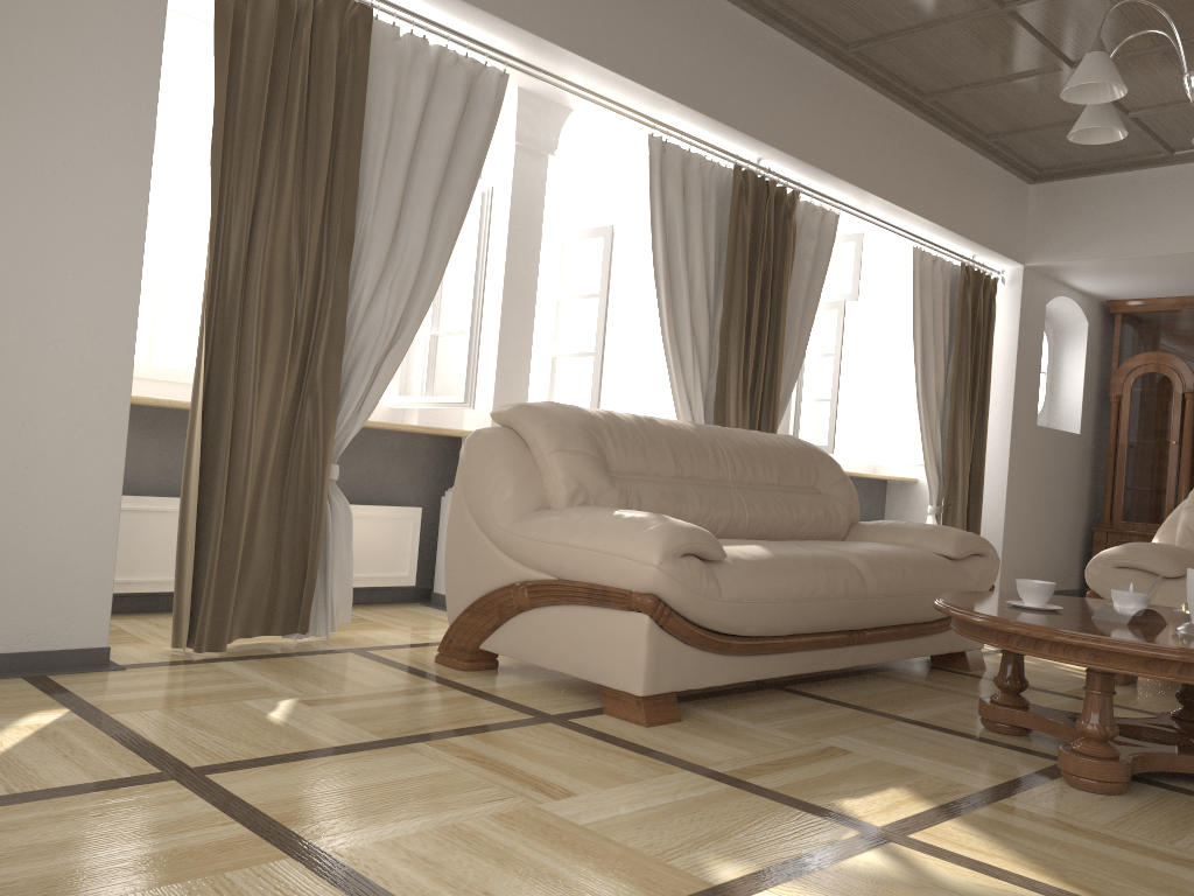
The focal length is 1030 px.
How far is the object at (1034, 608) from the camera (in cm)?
290.9
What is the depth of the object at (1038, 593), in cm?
291.5
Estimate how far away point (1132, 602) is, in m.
2.717
